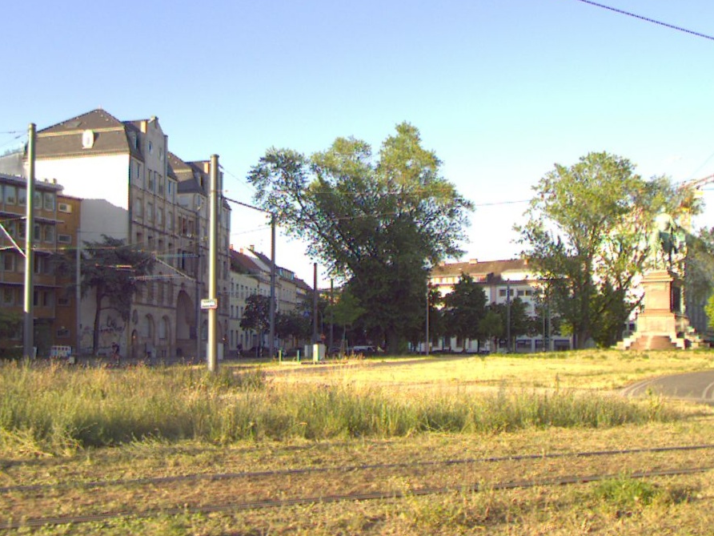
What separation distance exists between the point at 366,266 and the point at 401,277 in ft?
11.7

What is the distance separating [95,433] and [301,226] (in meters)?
63.1

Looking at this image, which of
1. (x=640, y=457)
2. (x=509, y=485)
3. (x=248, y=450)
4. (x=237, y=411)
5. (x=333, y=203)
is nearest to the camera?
(x=509, y=485)

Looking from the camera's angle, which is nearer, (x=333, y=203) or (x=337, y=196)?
(x=333, y=203)

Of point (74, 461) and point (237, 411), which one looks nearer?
point (74, 461)

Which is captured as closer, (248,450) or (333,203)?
(248,450)

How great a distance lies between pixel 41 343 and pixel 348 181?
1260 inches

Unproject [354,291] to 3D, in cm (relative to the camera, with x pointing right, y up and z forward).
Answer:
(-42, -212, 7456)

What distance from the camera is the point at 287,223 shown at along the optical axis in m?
72.9

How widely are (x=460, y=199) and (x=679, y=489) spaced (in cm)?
7402

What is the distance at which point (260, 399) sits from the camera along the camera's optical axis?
1347 centimetres

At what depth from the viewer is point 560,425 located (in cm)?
1354

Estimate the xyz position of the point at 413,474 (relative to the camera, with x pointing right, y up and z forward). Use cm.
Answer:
(55, -204, 818)

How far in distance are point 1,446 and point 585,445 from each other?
307 inches

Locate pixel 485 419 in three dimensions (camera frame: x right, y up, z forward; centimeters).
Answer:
(201, -235, 1309)

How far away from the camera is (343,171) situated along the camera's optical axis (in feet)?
234

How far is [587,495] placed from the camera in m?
7.29

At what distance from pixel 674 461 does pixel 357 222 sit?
6238 cm

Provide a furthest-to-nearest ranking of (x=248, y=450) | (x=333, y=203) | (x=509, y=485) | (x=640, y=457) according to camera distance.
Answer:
(x=333, y=203)
(x=640, y=457)
(x=248, y=450)
(x=509, y=485)

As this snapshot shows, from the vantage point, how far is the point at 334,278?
75808mm

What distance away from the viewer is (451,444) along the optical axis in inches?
425

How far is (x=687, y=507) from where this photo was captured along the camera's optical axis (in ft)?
22.8

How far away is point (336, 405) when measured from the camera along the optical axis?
13.3m
